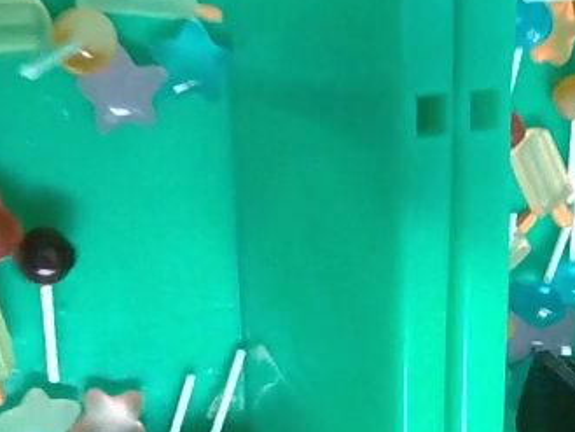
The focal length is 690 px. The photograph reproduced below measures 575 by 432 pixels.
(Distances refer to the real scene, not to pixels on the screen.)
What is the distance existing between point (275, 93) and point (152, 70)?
3.0 centimetres

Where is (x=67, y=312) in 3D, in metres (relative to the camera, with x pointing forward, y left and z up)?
(0.170, 0.056, -0.024)

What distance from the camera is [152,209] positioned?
0.17 meters

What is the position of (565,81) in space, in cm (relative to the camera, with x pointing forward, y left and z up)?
(22.2, -8.6, 4.3)

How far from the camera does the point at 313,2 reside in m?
0.13

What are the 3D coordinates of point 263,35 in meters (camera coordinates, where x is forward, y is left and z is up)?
(0.150, 0.006, 0.040)

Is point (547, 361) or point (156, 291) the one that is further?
point (156, 291)

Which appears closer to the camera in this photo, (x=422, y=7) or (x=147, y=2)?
(x=422, y=7)

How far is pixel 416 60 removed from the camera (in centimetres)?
10.9

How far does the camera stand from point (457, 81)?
0.371 feet

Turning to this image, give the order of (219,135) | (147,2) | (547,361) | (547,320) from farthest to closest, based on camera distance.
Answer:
(547,320), (219,135), (147,2), (547,361)

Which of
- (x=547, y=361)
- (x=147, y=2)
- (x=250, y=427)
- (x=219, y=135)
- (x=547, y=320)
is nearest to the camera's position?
(x=547, y=361)

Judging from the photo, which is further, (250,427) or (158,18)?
(250,427)

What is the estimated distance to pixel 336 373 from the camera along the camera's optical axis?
14.7 centimetres

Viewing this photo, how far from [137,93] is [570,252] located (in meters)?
0.16

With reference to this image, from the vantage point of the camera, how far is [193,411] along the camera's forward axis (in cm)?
19.3

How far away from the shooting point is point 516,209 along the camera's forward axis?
228 mm

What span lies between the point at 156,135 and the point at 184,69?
1.9 cm

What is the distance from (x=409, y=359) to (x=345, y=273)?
0.02 metres

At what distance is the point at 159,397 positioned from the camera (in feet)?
0.62

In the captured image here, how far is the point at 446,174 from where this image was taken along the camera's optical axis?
117mm

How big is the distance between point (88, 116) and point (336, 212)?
0.215ft
